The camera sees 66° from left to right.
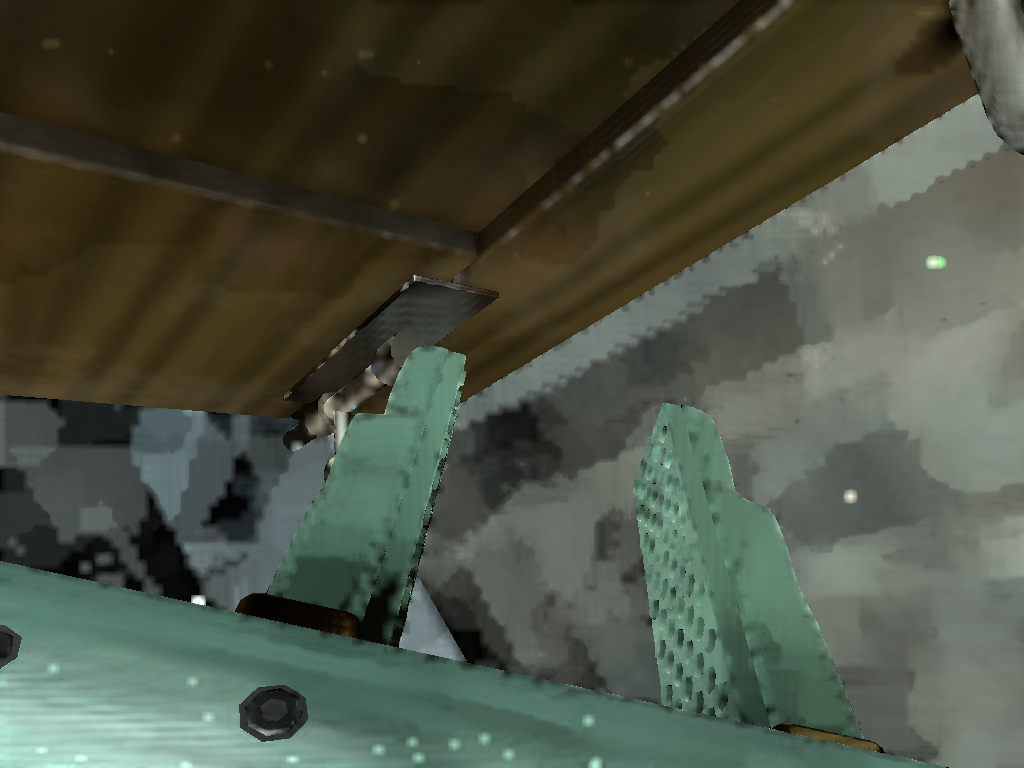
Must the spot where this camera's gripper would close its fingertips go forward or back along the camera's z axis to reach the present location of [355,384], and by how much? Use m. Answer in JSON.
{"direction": "forward", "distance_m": 0.115}

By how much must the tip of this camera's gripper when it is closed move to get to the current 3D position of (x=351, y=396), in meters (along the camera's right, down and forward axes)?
(-0.063, -0.003, 0.120)

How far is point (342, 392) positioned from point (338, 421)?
0.039 ft

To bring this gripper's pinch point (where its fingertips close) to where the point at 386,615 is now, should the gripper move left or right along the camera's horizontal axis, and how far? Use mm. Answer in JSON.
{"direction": "left", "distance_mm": 21}

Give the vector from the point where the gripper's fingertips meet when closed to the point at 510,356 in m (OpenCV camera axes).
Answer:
(-0.008, -0.017, 0.132)

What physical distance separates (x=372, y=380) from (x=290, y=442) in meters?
0.08

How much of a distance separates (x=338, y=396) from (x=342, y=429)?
12 mm

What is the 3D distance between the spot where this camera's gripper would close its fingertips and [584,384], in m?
0.77

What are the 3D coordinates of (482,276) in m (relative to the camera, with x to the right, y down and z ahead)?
(-0.008, -0.030, 0.223)

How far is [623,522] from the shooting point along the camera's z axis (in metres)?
0.96

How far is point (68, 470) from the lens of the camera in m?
1.11

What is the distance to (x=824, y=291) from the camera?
2.237 ft

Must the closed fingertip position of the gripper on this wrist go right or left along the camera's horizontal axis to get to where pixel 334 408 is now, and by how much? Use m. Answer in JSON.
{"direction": "left", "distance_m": 0.071}

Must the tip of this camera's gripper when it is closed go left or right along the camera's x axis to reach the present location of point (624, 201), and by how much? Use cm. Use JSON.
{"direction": "right", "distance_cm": 2.0}

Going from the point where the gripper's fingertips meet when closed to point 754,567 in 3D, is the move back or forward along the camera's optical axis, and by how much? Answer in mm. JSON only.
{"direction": "back", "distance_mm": 45}

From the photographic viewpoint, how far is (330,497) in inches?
3.92

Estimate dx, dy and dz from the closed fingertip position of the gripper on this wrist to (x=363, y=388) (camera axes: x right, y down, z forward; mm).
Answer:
(-58, -6, 112)

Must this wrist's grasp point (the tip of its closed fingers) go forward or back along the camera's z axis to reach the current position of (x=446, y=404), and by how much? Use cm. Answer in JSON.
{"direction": "back", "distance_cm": 2.4}

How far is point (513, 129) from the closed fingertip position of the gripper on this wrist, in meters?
0.07

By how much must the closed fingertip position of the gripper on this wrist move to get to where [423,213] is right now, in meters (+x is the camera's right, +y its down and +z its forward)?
(-0.031, -0.051, 0.051)
